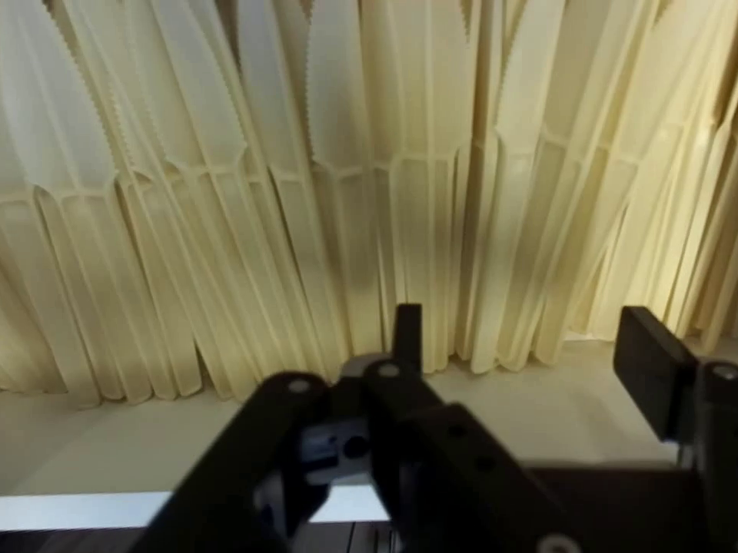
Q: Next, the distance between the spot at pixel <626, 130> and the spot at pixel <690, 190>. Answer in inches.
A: 1.3 inches.
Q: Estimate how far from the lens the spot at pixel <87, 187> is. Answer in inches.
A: 7.2 inches.
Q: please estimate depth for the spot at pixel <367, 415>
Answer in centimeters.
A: 11.7 centimeters.
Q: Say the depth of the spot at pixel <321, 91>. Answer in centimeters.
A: 16.6 centimeters.
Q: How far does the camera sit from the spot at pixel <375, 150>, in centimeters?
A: 17.6 centimeters.
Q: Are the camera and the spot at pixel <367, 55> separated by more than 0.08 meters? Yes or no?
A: Yes.
